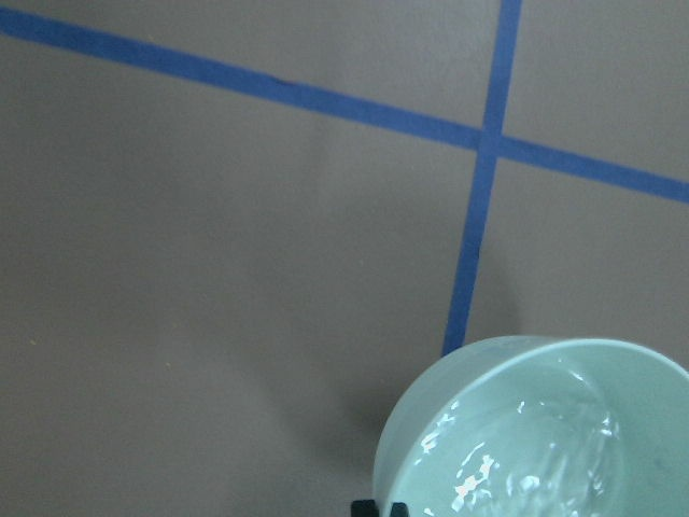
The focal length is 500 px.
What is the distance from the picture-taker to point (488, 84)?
224mm

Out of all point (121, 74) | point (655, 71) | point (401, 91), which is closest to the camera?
point (121, 74)

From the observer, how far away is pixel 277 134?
20.8cm

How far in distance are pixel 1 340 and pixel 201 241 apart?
0.085 m

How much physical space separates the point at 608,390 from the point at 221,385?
159mm

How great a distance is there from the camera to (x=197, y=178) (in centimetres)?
20.3

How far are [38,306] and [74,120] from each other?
0.243 ft

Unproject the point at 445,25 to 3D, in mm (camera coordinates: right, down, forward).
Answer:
(44, -103, 218)

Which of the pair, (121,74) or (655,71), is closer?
(121,74)

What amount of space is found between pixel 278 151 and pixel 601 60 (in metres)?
0.157

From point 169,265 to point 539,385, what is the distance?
15.9 centimetres

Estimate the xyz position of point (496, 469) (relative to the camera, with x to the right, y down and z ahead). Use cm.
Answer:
(6.3, 8.6, 20.6)

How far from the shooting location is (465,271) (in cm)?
22.7

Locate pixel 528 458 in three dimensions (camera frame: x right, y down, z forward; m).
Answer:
(0.076, 0.082, 0.207)

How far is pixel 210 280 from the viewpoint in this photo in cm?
20.7

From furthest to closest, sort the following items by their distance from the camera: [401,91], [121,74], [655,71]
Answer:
1. [655,71]
2. [401,91]
3. [121,74]

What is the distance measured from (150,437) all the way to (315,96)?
15.7cm

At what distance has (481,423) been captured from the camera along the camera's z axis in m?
0.205

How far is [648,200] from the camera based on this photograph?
0.797 ft

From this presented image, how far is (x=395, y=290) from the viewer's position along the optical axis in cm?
22.1

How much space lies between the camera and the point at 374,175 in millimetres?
217

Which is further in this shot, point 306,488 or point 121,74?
point 306,488
